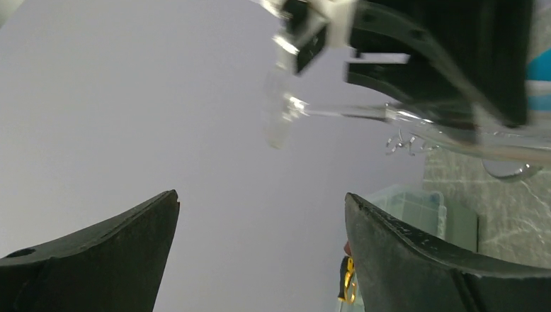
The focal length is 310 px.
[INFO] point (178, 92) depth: 835 mm
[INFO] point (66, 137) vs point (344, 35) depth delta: 482 mm
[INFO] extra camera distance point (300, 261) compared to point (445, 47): 578 mm
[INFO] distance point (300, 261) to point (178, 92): 551 mm
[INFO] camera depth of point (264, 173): 817 mm
